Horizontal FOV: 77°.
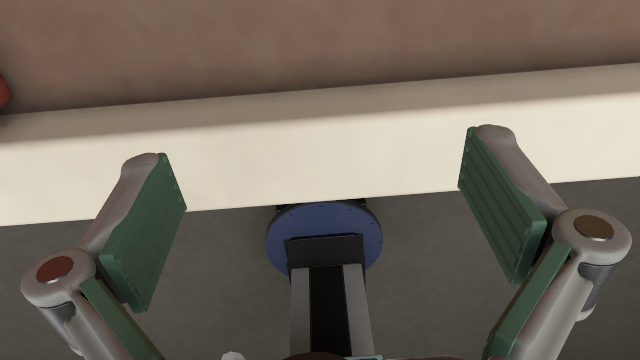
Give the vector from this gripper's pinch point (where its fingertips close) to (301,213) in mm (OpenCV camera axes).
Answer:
(-63, 118, 1229)

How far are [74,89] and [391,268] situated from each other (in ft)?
5.484

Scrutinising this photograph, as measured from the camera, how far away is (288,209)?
136.7 centimetres

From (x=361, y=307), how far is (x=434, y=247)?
641 millimetres

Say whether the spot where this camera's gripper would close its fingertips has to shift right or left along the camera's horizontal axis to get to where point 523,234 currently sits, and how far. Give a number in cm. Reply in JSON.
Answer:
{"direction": "right", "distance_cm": 5.0}

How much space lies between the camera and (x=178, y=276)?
6.277ft

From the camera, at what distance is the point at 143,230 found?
11.1 centimetres

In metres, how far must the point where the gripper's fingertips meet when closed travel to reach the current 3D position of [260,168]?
0.336

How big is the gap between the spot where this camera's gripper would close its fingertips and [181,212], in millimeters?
49

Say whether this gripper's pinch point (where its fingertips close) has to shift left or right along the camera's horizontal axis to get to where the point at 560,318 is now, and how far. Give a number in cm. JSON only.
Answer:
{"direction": "right", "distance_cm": 4.9}

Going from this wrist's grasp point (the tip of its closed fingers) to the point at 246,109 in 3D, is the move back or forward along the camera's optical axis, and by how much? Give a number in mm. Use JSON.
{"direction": "forward", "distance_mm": 327}

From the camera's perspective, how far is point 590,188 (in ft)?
5.463

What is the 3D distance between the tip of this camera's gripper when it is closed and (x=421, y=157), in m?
0.349

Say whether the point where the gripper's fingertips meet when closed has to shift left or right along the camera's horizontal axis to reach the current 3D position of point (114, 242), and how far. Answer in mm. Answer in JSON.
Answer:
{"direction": "left", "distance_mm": 50}

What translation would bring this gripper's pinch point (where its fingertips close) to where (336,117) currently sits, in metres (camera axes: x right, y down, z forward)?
(0.019, -0.064, 0.299)

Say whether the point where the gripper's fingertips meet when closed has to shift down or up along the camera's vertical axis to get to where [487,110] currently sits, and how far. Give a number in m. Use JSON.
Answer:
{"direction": "up", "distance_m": 0.071}

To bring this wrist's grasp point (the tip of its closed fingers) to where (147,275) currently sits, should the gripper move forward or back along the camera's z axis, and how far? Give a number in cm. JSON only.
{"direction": "back", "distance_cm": 2.6}

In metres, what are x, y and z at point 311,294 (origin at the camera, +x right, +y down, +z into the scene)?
(-0.030, 0.405, 1.415)

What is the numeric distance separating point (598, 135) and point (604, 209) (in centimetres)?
159.6

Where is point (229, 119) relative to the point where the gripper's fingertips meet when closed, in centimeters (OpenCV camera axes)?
(-10.0, -6.3, 31.1)
